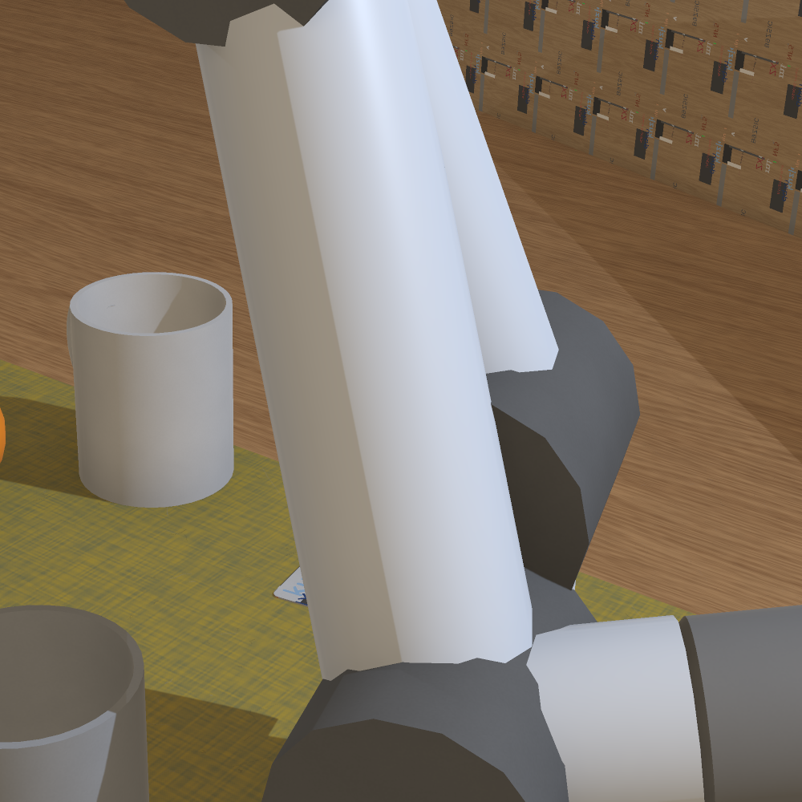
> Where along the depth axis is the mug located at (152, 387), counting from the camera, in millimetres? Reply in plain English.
That's 773 mm.
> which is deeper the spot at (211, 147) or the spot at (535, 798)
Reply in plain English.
The spot at (211, 147), by depth.
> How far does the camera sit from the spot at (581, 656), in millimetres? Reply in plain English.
Depth: 458 mm.
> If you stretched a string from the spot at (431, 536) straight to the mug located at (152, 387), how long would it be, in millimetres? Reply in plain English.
Somewhere around 352 mm.
